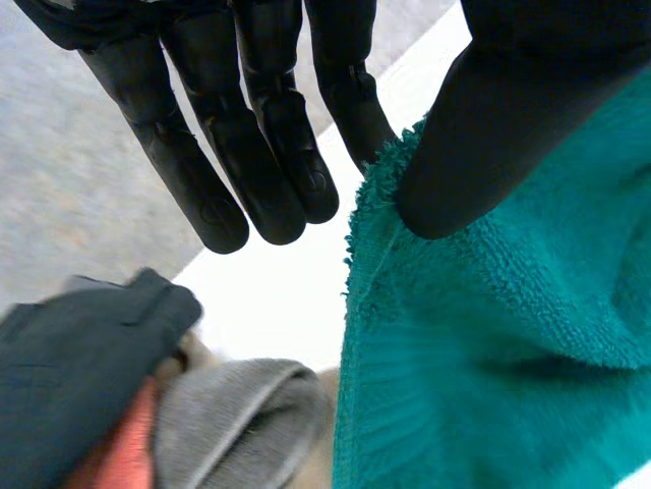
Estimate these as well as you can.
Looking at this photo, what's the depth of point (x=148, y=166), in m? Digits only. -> 0.585
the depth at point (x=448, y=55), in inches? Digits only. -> 26.2
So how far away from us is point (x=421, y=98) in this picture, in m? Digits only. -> 0.612
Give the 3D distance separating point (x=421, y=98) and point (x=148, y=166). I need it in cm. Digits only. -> 42.4
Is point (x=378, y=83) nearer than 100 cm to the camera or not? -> yep
